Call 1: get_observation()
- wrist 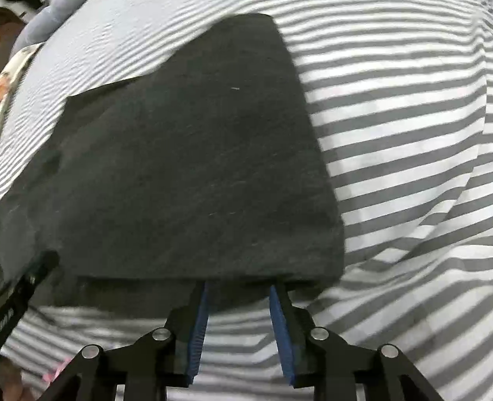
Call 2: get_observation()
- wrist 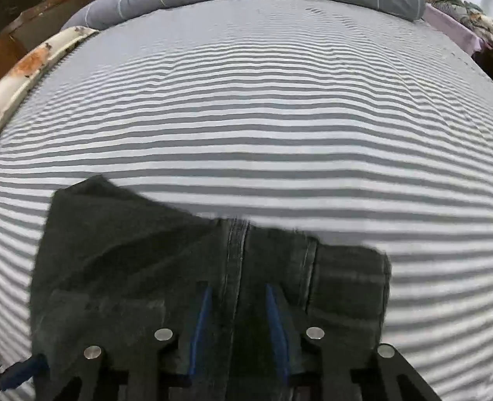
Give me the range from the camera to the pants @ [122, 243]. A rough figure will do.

About 152 mm.

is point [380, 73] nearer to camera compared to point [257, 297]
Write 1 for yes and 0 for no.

0

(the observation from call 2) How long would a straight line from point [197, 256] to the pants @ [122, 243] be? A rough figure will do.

About 60 mm.

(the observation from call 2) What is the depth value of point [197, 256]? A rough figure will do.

About 141 mm.

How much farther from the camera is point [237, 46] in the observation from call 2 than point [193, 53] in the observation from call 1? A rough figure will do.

180 mm.

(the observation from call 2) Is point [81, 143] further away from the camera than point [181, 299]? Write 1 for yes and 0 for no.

1

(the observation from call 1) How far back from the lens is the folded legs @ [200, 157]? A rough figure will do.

About 148 mm.

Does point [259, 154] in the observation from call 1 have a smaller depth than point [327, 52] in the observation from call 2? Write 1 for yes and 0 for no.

1

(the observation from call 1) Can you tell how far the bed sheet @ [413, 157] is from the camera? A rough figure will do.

About 127 mm.

